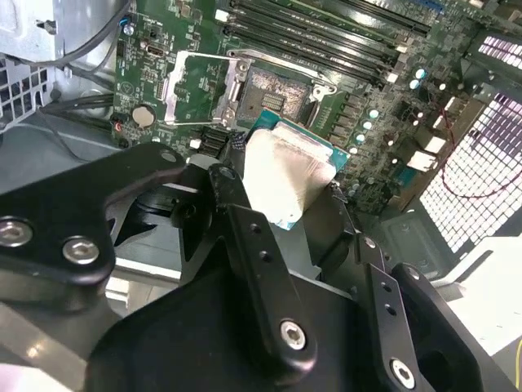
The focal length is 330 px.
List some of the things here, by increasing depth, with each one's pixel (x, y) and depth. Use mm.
- black cable: [113, 23], 236 mm
- green computer motherboard: [363, 77], 284 mm
- black cable: [99, 81], 307 mm
- black cable: [99, 100], 314 mm
- black cable: [104, 126], 331 mm

